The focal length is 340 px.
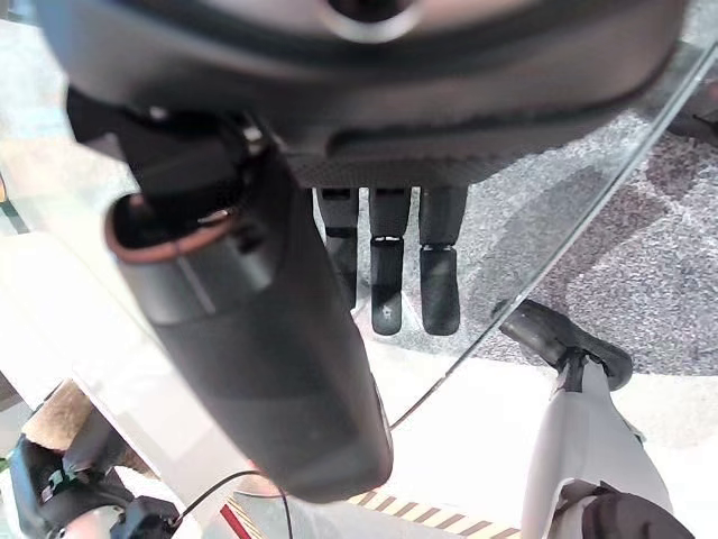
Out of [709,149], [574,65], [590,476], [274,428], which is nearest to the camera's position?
[574,65]

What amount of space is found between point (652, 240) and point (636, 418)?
12.62 inches

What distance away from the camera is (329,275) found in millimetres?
74

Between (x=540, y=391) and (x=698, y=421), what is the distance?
0.775ft

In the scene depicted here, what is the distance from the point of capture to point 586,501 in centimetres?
24.2

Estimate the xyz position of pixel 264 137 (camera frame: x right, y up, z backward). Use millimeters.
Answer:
(-16, 24, -57)

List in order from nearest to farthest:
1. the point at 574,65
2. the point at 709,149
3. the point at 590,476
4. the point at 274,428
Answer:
the point at 574,65 < the point at 274,428 < the point at 590,476 < the point at 709,149

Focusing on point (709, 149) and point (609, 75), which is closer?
point (609, 75)

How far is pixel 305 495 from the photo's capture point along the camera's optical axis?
0.306 ft

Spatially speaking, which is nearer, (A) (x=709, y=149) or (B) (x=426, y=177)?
(B) (x=426, y=177)

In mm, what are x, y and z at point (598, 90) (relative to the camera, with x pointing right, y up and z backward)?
(35, 28, -49)

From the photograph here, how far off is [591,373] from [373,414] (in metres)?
0.547

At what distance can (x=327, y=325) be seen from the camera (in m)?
0.073

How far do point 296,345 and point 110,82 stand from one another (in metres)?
0.051

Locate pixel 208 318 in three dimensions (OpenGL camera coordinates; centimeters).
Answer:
(-2.6, -0.7, -5.9)

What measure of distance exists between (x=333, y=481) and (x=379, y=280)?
3.60 inches

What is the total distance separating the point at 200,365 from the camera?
65 mm

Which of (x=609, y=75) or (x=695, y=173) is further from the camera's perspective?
(x=695, y=173)

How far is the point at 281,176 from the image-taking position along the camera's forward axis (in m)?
0.062

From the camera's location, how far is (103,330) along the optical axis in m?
0.320

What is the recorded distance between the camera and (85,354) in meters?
0.298

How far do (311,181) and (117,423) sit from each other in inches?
11.90

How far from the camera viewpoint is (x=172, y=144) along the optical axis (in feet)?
0.173
